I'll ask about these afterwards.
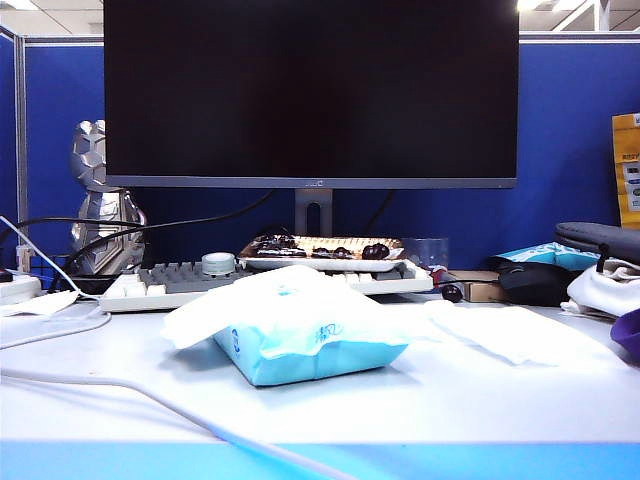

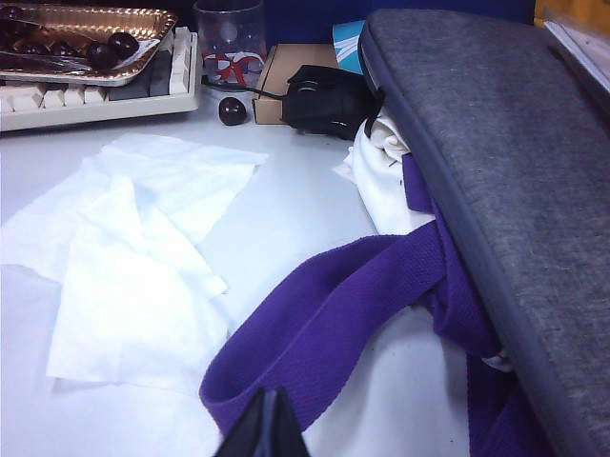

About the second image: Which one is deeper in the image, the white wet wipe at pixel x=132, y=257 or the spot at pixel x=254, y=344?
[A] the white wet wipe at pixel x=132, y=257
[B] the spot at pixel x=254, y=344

A

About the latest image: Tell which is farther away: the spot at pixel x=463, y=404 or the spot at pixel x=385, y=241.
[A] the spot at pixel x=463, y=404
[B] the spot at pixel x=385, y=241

B

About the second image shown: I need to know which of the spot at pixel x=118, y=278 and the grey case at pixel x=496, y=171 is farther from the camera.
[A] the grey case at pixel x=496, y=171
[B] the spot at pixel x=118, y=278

B

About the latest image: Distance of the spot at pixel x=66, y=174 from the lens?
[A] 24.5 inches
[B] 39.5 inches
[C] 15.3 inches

C

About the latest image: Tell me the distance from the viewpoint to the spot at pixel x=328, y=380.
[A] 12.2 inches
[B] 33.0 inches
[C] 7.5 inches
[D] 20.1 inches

C

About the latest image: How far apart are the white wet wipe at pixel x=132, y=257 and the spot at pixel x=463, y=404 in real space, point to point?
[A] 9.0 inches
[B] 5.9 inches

A

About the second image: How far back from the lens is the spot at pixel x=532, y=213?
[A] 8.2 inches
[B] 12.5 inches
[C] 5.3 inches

A

